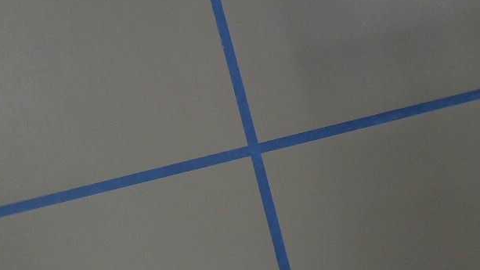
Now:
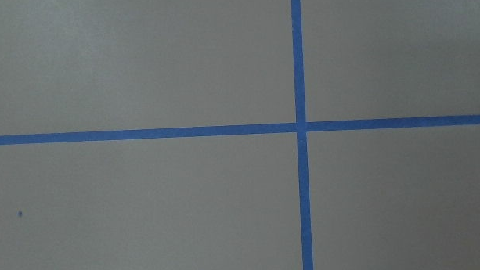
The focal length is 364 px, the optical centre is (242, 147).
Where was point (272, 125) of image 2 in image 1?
[224, 153]
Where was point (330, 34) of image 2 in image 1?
[264, 46]
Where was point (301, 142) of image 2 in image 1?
[257, 165]
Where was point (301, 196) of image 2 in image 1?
[269, 222]
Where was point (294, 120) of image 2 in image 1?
[245, 144]
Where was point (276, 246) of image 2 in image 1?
out of view
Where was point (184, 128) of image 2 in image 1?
[127, 176]
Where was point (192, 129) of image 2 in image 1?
[136, 175]
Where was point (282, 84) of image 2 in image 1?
[225, 107]
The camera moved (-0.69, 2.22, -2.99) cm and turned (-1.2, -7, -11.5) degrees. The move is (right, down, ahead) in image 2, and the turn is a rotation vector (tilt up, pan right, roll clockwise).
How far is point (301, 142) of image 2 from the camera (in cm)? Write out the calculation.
Match in image 1: (257, 165)
Lens distortion: small
Without the rotation = (257, 165) rotated by (1.2, 7, 11.5) degrees = (298, 165)
Shift in y = 165 − 142 = 23 px
Pixels from centre = 165 − 147 = 18 px
Depth = (focal length × move down − pixels from centre × move ahead) ÷ shift = (364 × 2.22 − 18 × (-2.99)) ÷ 23 = (808.08 − (-53.82)) ÷ 23 = 861.9 ÷ 23 = 37.5 cm
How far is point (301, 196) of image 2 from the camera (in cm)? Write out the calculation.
Match in image 1: (269, 222)
Lens distortion: small
Without the rotation = (269, 222) rotated by (1.2, 7, 11.5) degrees = (299, 224)
Shift in y = 224 − 196 = 28 px
Pixels from centre = 224 − 147 = 77 px
Depth = (focal length × move down − pixels from centre × move ahead) ÷ shift = (364 × 2.22 − 77 × (-2.99)) ÷ 28 = (808.08 − (-230.23)) ÷ 28 = 1038.31 ÷ 28 = 37.1 cm
